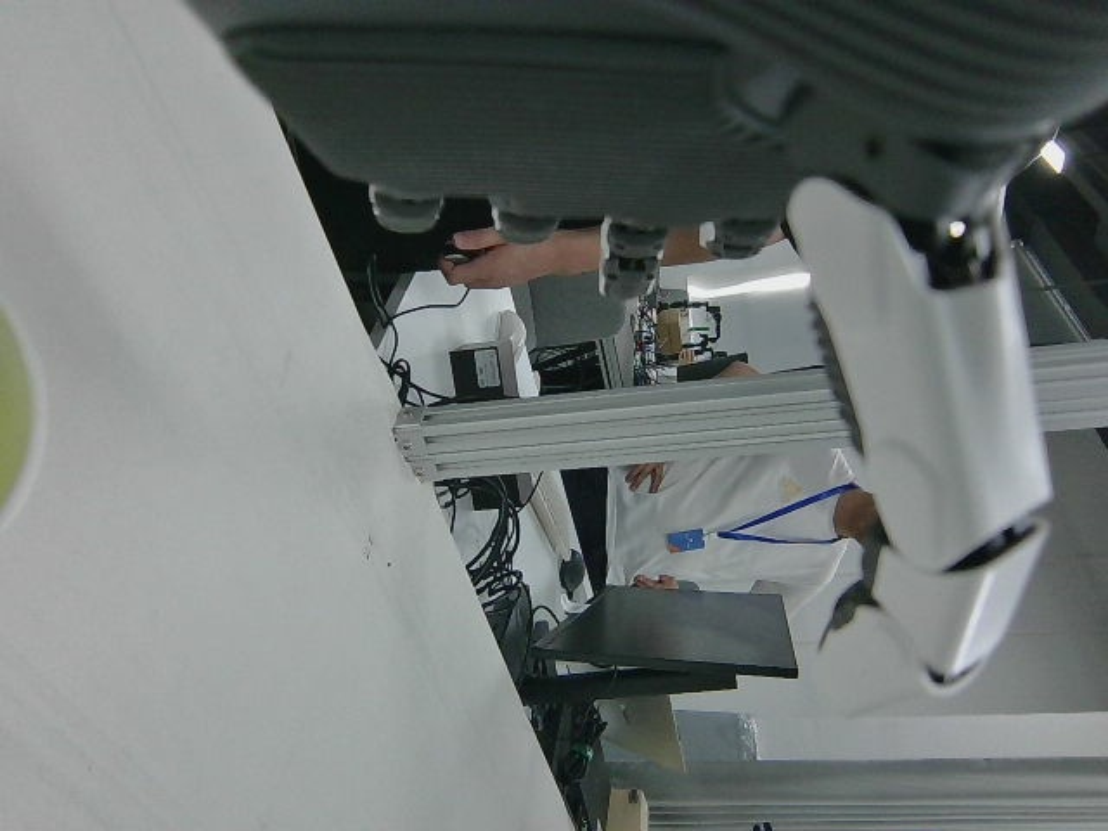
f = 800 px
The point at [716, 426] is 0.271 metres above the table.
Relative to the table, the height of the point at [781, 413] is 0.323 metres.
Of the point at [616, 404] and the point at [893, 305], the point at [893, 305] is higher.
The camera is 0.286 metres above the table.
